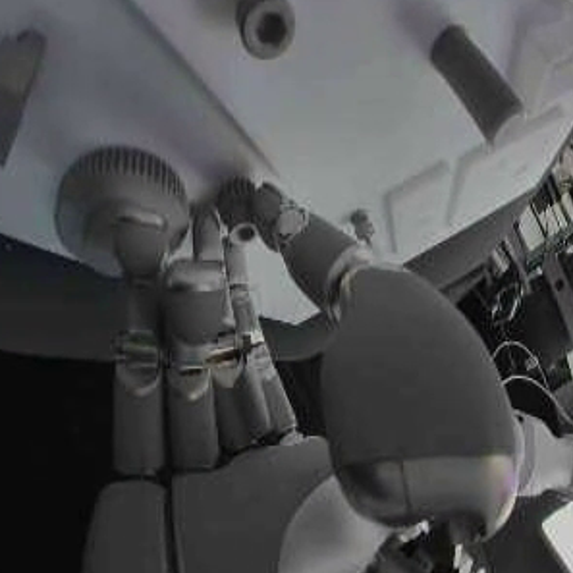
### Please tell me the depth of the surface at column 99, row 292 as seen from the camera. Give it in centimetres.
Around 16.0 centimetres.

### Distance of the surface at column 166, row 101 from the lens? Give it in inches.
3.1 inches or so.

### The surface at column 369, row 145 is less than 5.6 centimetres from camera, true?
no

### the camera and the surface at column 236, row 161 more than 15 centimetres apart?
no

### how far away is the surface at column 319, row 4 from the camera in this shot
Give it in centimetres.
I'd say 5.6 centimetres.

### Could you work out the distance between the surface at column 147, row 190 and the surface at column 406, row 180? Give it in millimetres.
Close to 155 millimetres.

